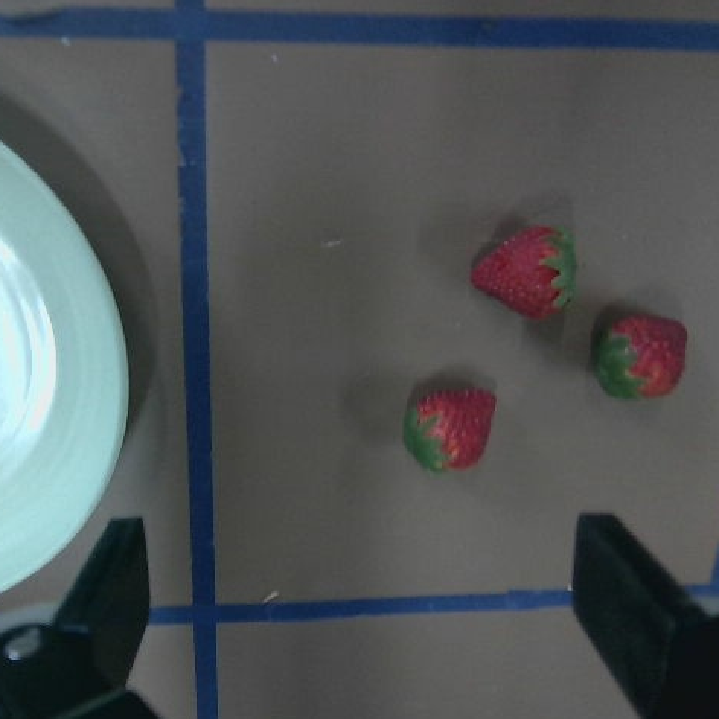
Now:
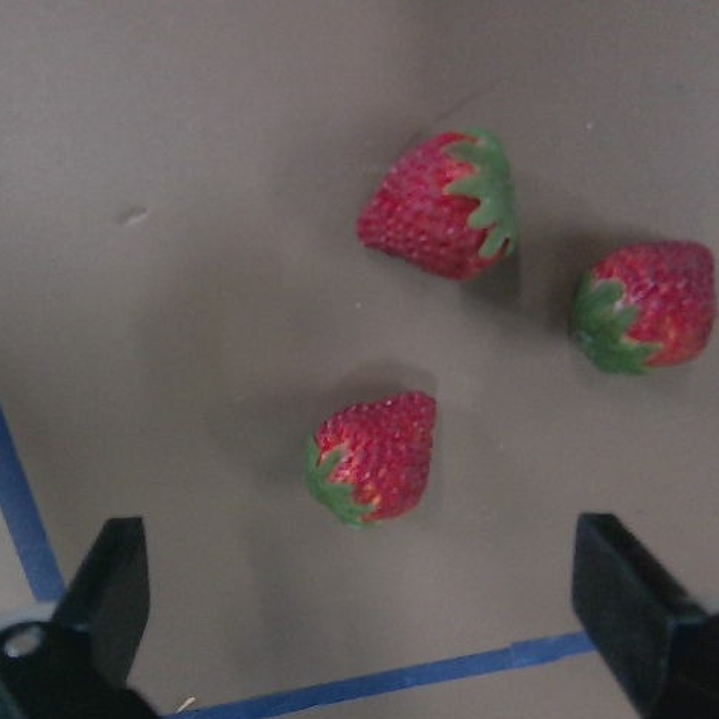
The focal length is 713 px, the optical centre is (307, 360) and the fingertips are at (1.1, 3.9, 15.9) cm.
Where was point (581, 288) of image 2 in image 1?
[603, 337]
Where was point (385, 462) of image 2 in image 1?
[465, 428]
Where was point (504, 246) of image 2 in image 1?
[567, 302]
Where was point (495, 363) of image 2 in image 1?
[536, 378]
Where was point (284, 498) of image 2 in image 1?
[377, 448]
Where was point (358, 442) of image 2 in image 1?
[449, 412]
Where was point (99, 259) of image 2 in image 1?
[301, 264]
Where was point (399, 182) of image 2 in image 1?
[510, 251]
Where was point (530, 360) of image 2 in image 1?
[559, 381]
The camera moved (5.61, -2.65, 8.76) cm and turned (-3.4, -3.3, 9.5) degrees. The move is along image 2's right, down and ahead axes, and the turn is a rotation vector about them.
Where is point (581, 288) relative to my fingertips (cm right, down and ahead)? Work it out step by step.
Same point in image 1: (603, 337)
Lens distortion: small
Without the rotation = (603, 337) rotated by (3.4, 3.3, -9.5) degrees = (642, 240)
Parallax in x = 642 - 581 = 61 px
Pixels from centre = 642 - 307 = 335 px
Depth = (focal length × move right - pixels from centre × move ahead) / parallax = (713 × 5.61 - 335 × 8.76) / 61 = (3999.93 - 2934.6) / 61 = 1065.33 / 61 = 17.5 cm
Right of the camera = (x - centre x) × depth / focal length = (581 - 307) × 17.5 / 713 = 6.7 cm
Down from the camera = (y - centre y) × depth / focal length = (288 - 360) × 17.5 / 713 = -1.8 cm
Offset = (right, down, depth) - fingertips = (6.7, -1.8, 17.5) - (1.1, 3.9, 15.9) = (5.6, -5.7, 1.6) cm
If I closed now, would that point be between the fingertips? no
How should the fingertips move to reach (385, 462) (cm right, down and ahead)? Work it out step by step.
Same point in image 1: (465, 428)
Lens distortion: small
Without the rotation = (465, 428) rotated by (3.4, 3.3, -9.5) degrees = (514, 356)
Parallax in x = 514 - 385 = 129 px
Pixels from centre = 514 - 307 = 207 px
Depth = (focal length × move right - pixels from centre × move ahead) / parallax = (713 × 5.61 - 207 × 8.76) / 129 = (3999.93 - 1813.32) / 129 = 2186.61 / 129 = 17.0 cm
Right of the camera = (x - centre x) × depth / focal length = (385 - 307) × 17.0 / 713 = 1.9 cm
Down from the camera = (y - centre y) × depth / focal length = (462 - 360) × 17.0 / 713 = 2.4 cm
Offset = (right, down, depth) - fingertips = (1.9, 2.4, 17.0) - (1.1, 3.9, 15.9) = (0.8, -1.5, 1.1) cm
If I closed now, would that point be between the fingertips? maybe
